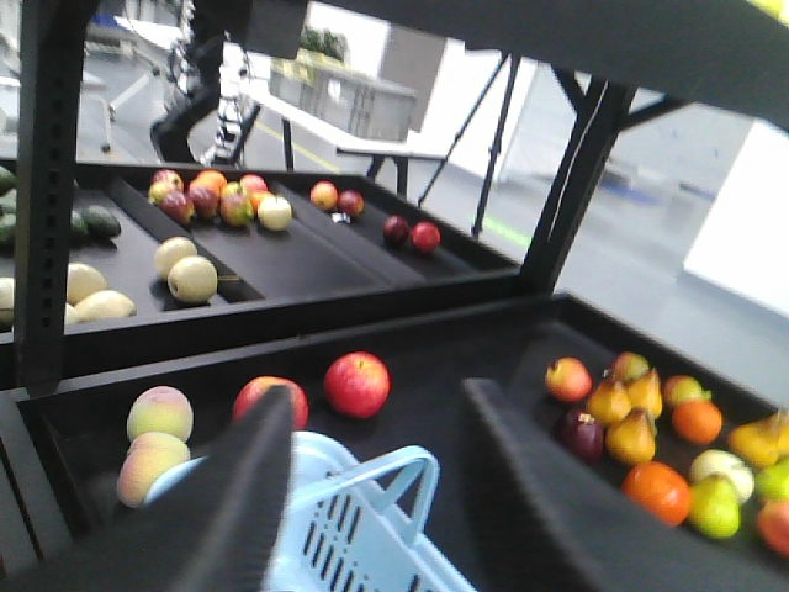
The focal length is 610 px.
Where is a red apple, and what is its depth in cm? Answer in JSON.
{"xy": [568, 381], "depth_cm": 106.5}
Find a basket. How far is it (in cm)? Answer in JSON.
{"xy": [347, 539], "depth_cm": 59.1}
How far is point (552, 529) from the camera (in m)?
0.07
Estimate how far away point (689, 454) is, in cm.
101.4
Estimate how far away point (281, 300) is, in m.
1.04
